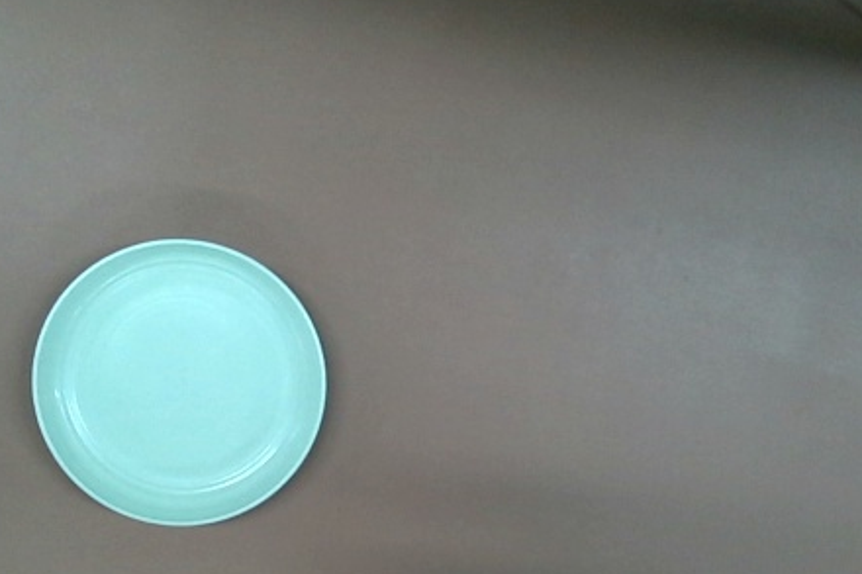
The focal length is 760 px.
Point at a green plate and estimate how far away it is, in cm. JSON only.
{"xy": [179, 384], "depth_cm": 54.0}
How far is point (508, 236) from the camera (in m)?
0.55
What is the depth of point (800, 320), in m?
0.58
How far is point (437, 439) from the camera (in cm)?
56.7
